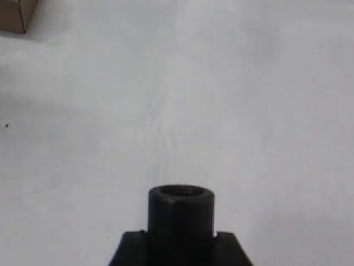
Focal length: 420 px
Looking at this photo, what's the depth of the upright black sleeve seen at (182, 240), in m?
0.103 m

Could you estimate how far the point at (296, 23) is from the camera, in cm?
59.1 cm

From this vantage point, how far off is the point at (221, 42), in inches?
21.8 in

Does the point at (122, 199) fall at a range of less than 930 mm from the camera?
yes

